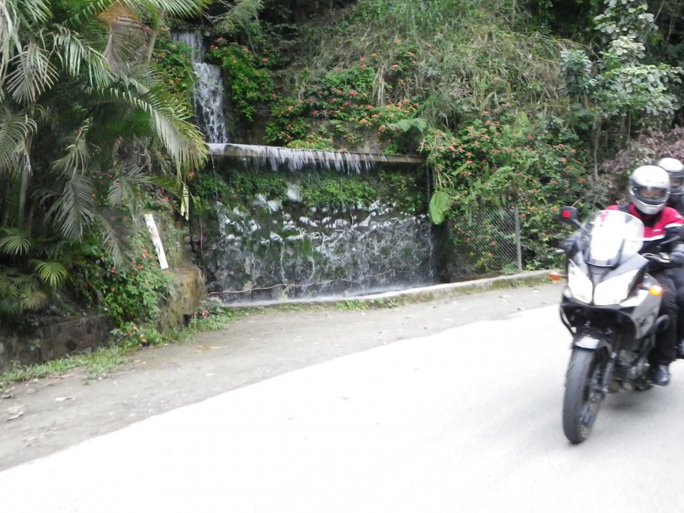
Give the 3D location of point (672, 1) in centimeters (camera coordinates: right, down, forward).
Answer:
(910, -700, 1924)

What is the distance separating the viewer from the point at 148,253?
1006cm

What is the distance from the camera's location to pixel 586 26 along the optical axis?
19044 mm

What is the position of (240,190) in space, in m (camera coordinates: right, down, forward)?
(-1.92, -1.24, 13.59)

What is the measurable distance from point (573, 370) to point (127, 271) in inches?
249

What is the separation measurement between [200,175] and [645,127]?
1040 centimetres

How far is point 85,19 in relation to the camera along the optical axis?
788 centimetres

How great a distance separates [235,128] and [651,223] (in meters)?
13.8

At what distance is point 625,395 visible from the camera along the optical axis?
19.5 feet

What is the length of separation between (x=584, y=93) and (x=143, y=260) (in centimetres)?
1151

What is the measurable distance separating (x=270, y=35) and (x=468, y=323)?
13319 mm

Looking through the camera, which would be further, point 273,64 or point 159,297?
point 273,64

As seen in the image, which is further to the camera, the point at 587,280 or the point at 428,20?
the point at 428,20

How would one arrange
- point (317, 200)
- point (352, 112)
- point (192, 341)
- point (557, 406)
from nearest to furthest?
1. point (557, 406)
2. point (192, 341)
3. point (317, 200)
4. point (352, 112)

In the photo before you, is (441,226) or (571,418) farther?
(441,226)

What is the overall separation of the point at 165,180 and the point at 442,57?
10225 mm

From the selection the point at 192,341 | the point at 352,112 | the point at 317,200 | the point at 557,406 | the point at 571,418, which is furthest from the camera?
the point at 352,112

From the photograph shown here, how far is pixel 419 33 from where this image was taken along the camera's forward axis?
61.6 ft

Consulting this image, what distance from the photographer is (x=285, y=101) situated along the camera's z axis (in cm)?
1798

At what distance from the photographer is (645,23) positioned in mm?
16983

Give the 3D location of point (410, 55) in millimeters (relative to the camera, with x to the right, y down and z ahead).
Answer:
(1731, -5047, 17863)

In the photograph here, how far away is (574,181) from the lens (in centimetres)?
1609

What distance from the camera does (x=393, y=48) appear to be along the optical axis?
18.2 metres
